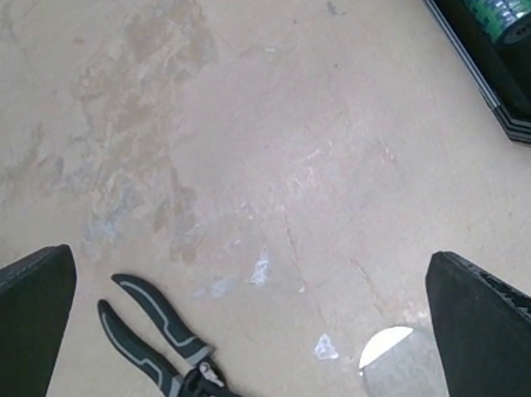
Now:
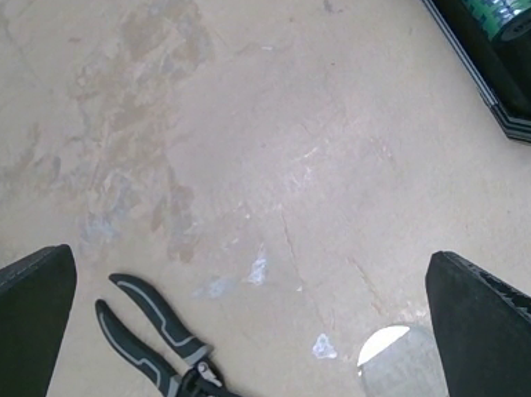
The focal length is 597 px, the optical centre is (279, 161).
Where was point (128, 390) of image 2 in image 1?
[130, 390]
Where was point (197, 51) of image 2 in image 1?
[201, 53]
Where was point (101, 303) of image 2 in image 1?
[103, 304]
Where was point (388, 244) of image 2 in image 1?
[390, 245]
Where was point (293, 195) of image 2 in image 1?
[295, 196]
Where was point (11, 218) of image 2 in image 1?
[14, 218]
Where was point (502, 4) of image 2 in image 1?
[505, 7]
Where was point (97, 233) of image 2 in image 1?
[99, 233]
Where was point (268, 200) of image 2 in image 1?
[270, 201]
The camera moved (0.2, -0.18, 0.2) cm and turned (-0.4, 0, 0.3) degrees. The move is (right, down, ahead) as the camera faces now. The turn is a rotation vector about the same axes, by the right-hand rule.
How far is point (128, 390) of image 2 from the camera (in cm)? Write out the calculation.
Same point in image 1: (130, 390)
Lens distortion: small
Corrected for the turn = (130, 390) rotated by (0.4, 0, -0.3) degrees = (132, 386)
Disparity in x = 132 - 128 = 4 px, too small to triangulate
Estimated depth ≈ 46.7 cm
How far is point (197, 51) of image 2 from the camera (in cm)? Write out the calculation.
Same point in image 1: (201, 53)
Lens distortion: small
Corrected for the turn = (201, 53) rotated by (0.4, 0, -0.3) degrees = (200, 49)
Disparity in x = 200 - 197 = 3 px, too small to triangulate
Estimated depth ≈ 46.6 cm
